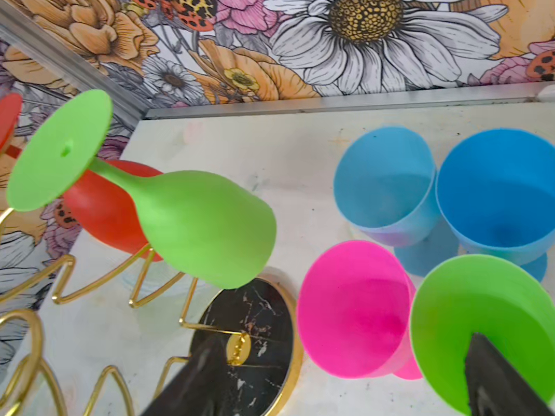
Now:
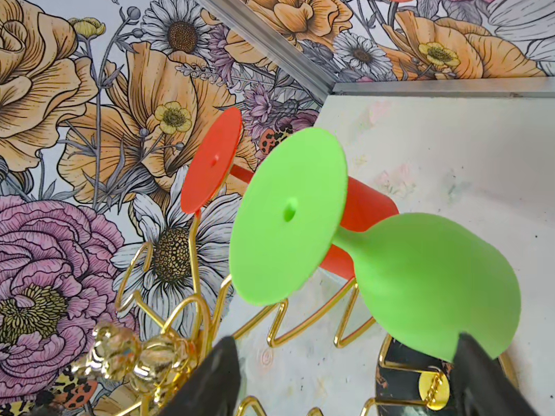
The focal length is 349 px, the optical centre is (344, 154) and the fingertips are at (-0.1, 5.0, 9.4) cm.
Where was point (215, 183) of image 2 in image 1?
out of view
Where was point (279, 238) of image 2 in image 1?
[56, 167]
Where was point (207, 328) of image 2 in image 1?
out of view
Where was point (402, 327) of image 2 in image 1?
[173, 246]
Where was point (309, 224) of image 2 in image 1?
[80, 152]
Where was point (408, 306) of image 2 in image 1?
[178, 229]
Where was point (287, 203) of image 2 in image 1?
[65, 145]
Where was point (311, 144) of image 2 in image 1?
[87, 100]
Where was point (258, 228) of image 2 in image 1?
[39, 166]
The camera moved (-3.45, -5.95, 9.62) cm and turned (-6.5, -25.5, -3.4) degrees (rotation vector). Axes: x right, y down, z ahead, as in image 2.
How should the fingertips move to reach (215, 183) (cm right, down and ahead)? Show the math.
Match in image 1: out of view, so can't triangulate
Depth ≈ 21.5 cm
Right of the camera ≈ -8.0 cm
Down from the camera ≈ 1.6 cm
From the fingertips = (right, down, depth) − fingertips = (-8.0, 1.6, 21.5) − (-0.1, 5.0, 9.4) = (-7.9, -3.4, 12.1) cm
Would closing now pinch that exact spot? no
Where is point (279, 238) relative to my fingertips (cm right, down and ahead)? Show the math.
Match in image 1: (56, 167)
Lens distortion: small
Without the rotation = (56, 167) rotated by (6.5, 25.5, 3.4) degrees = (257, 119)
Disparity in y = 119 − 238 = -119 px
Pixels from centre = 119 − 154 = -35 px
Depth = (focal length × move down − pixels from centre × move ahead) ÷ disparity = (349 × (-5.95) − (-35) × 9.62) ÷ (-119) = (-2076.55 − (-336.7)) ÷ (-119) = -1739.85 ÷ (-119) = 14.6 cm
Right of the camera ≈ -2.7 cm
Down from the camera ≈ 3.3 cm
From the fingertips = (right, down, depth) − fingertips = (-2.7, 3.3, 14.6) − (-0.1, 5.0, 9.4) = (-2.6, -1.7, 5.2) cm
Would closing now pinch that exact spot? no
